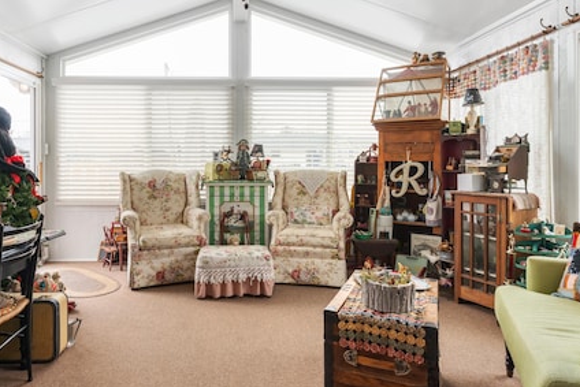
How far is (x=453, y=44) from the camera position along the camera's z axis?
4.76 metres

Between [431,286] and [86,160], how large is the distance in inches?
164

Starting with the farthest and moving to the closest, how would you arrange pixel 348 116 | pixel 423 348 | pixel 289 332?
pixel 348 116
pixel 289 332
pixel 423 348

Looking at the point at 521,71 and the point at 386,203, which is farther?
the point at 386,203

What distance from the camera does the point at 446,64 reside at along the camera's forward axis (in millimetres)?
4141

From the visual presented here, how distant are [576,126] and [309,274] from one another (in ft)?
8.20

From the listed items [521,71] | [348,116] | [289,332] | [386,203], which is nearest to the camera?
[289,332]

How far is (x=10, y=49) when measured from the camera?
3.86 metres

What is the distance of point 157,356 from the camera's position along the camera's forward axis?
252cm

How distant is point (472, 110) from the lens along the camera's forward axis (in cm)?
398

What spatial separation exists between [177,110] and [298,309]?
2.86m

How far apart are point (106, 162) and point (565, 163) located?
15.2 feet

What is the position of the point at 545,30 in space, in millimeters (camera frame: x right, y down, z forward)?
(2020, -1323, 3448)

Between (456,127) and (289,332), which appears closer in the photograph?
(289,332)

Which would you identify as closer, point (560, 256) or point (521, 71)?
point (560, 256)

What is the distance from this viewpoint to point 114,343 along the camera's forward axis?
265cm

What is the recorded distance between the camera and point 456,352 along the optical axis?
9.16 feet

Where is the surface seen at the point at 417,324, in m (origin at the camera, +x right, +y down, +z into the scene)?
(0.51, 0.53, 1.80)

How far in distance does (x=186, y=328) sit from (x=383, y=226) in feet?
7.41

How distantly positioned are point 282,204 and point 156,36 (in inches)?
104

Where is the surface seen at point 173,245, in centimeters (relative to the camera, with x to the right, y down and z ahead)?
(-117, 50, 394)

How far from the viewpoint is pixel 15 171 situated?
239cm

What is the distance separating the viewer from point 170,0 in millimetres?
4340
